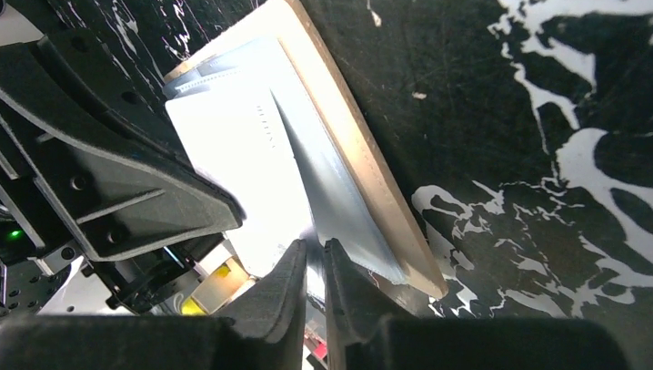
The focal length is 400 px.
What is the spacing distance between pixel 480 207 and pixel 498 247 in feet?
0.047

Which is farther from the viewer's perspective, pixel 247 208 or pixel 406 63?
pixel 247 208

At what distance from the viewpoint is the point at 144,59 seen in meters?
0.241

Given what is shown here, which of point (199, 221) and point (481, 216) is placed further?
point (199, 221)

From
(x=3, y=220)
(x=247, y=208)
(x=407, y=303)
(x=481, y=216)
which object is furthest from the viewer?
(x=3, y=220)

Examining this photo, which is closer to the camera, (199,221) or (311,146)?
(311,146)

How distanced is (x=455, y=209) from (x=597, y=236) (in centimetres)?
3.4

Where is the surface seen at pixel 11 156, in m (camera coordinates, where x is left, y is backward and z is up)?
(0.133, -0.162, 0.012)

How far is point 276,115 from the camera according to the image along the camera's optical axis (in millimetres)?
118

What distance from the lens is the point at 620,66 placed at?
52mm

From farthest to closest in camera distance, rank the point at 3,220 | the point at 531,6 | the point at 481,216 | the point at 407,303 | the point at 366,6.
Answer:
the point at 3,220 > the point at 407,303 > the point at 481,216 > the point at 366,6 > the point at 531,6

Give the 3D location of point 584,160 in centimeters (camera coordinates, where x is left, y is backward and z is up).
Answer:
(-4.2, -6.5, 0.4)

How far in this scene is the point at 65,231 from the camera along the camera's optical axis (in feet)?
0.602

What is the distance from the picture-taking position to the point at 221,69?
0.133 meters

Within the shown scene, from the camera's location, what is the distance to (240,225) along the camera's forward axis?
0.160 meters

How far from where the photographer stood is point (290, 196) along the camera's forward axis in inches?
5.27

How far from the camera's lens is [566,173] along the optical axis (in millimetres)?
70

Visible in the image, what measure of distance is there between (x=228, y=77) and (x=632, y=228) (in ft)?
0.364

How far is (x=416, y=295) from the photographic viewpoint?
17.3 cm

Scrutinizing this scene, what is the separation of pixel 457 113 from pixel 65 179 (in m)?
0.170

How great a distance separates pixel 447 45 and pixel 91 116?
15.7 centimetres

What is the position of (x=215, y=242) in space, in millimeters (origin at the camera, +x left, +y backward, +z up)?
(128, -449, -66)

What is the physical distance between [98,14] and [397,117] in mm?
235
